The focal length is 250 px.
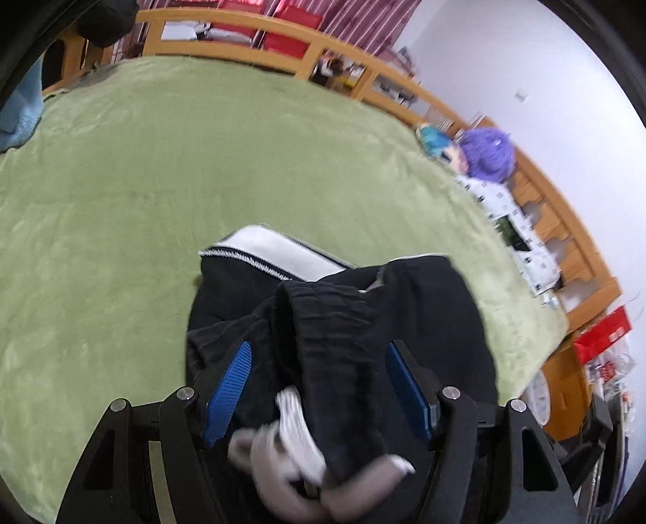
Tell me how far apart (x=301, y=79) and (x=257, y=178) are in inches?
32.22

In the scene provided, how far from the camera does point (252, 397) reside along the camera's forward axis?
0.133 metres

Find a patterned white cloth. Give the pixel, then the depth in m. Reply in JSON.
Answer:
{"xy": [520, 238], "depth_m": 0.784}

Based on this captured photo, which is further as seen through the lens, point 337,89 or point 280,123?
point 337,89

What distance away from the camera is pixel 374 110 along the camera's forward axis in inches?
36.62

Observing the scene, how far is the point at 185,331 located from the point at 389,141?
0.871 m

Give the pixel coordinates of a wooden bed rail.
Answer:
(283, 48)

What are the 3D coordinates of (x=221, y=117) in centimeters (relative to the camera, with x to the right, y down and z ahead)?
(-20.4, -34.5, 41.5)

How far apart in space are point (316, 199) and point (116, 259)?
11.46 inches

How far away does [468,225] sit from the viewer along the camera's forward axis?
65.6cm

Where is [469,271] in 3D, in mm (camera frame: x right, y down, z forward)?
(334, -20, 479)

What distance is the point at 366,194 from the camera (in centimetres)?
45.2

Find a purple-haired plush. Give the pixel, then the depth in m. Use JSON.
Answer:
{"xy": [489, 152], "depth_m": 0.978}

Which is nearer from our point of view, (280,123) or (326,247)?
(326,247)

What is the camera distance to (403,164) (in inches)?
26.81

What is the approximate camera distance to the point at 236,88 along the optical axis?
1.760 ft

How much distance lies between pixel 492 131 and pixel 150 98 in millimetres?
1552

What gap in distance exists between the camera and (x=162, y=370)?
0.161 m

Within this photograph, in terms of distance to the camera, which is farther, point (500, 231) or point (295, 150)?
point (500, 231)

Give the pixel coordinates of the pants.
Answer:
(363,322)

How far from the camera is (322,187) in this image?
0.398 meters
